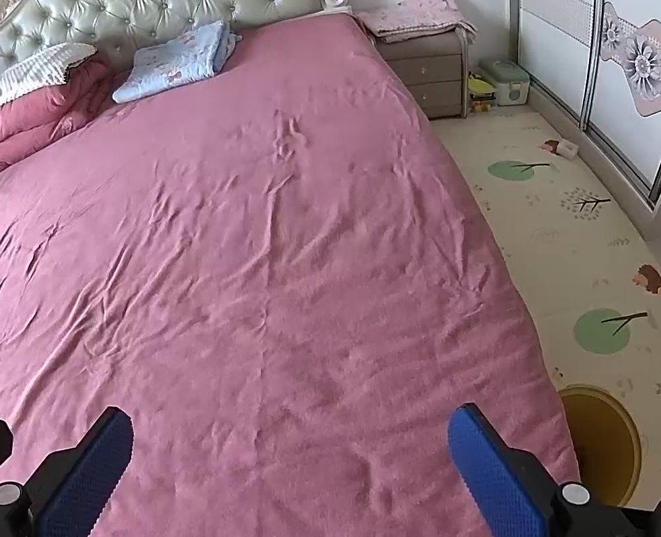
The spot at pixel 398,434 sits 0.45 meters from the camera.
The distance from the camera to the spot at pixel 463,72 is 1.63 meters.
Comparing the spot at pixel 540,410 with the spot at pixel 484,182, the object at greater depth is the spot at pixel 484,182.
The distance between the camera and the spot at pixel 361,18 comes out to 1.61 meters.
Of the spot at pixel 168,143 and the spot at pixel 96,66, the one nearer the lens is the spot at pixel 168,143.
